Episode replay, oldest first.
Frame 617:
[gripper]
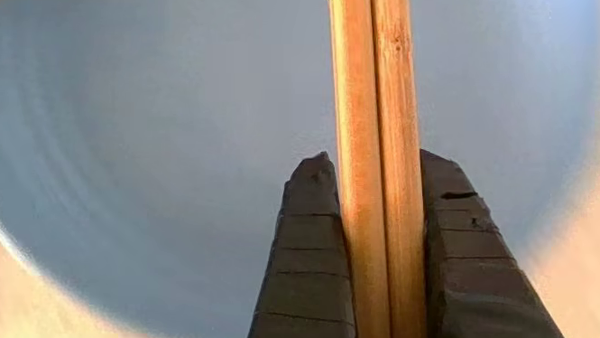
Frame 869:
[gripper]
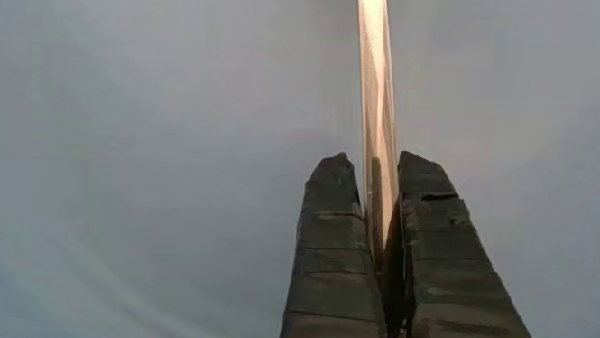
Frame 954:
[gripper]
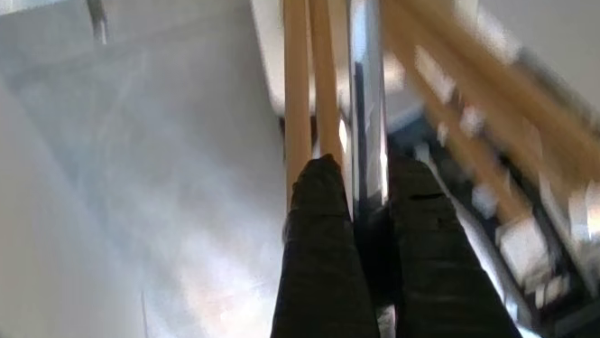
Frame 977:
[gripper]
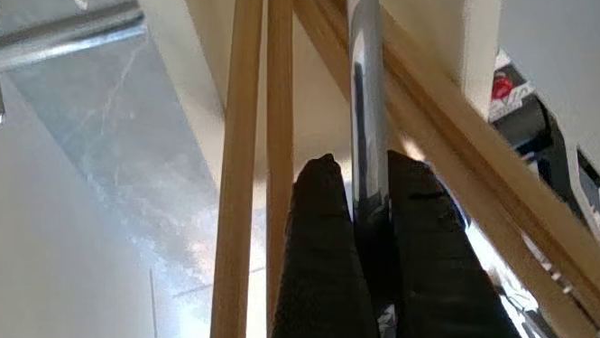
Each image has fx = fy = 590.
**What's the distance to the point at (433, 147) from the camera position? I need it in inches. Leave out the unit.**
5.9

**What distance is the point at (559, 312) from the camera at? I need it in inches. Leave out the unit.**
4.9

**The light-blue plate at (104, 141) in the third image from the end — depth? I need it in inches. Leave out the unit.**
5.6

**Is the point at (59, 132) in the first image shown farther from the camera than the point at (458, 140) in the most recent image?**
Yes.

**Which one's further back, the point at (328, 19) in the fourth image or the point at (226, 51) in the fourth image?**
point at (328, 19) in the fourth image

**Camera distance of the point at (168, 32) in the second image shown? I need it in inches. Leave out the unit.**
5.5

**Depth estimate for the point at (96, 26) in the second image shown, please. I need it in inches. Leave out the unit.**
5.4

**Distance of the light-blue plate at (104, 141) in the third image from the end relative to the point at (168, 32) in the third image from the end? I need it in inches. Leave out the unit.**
1.2

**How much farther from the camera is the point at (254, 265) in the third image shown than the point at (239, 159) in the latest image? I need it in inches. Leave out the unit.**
39.6

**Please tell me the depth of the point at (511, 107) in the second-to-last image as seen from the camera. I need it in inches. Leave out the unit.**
7.5

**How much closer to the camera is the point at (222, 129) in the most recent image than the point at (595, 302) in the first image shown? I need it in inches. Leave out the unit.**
2.2

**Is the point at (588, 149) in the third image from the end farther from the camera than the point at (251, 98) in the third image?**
No.

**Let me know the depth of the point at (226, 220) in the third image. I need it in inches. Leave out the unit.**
41.3

